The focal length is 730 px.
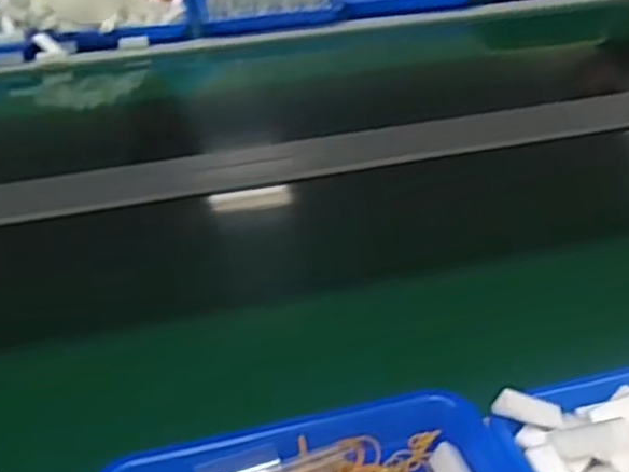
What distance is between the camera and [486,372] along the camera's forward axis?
4.370 feet

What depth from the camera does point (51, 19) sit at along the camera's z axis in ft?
4.148

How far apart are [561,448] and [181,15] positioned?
3.549 feet

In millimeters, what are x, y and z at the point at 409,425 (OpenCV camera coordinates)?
(65, 128, 488)

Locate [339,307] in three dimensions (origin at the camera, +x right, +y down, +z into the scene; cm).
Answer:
(5.2, 14.5, 146.4)

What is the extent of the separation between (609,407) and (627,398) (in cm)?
1.4

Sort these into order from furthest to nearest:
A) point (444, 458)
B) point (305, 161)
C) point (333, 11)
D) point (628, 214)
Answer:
point (305, 161)
point (628, 214)
point (333, 11)
point (444, 458)

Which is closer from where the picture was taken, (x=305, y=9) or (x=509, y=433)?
(x=509, y=433)

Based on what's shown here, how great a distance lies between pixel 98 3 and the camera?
130.6cm

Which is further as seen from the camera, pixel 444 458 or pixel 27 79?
pixel 27 79

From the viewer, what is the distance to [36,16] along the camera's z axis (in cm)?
125.5

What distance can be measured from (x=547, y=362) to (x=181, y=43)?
863 mm

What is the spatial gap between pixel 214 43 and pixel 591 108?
916 millimetres

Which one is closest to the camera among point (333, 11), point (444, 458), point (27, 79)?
point (444, 458)

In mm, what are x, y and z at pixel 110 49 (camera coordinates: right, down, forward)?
(-336, -307, 1240)

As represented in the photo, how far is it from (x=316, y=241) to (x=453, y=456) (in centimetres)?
205.2

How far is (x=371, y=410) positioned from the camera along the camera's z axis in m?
0.496

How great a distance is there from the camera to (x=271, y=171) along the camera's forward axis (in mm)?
2274

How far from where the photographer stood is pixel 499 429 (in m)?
0.458

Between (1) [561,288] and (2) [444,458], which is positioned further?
(1) [561,288]

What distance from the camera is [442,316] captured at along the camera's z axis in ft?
4.506

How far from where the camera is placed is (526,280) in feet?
4.339

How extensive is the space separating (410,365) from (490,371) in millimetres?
150
